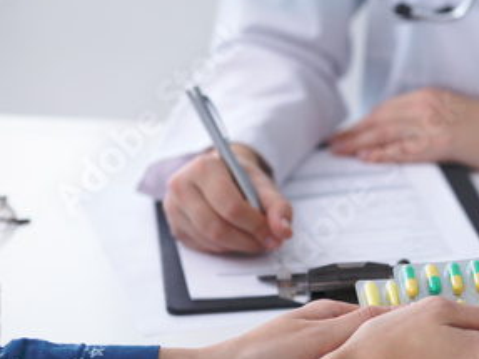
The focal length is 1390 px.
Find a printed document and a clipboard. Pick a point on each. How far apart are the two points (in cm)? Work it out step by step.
Printed document: pixel (346, 224), depth ≈ 102.8 cm
Clipboard: pixel (276, 301), depth ≈ 93.3 cm
Offset across the image ≈ 6.6 cm
Depth offset = 102.8 − 93.3 = 9.5 cm
Total distance = √(offset across the image² + depth offset²) = √(6.6² + 9.5²) = 11.6 cm
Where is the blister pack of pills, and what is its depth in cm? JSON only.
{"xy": [453, 284], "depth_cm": 87.1}
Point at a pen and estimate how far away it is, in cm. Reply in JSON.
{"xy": [222, 144], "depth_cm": 99.7}
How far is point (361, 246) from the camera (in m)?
0.994
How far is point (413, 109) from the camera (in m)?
1.172
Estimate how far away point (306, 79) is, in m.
1.192
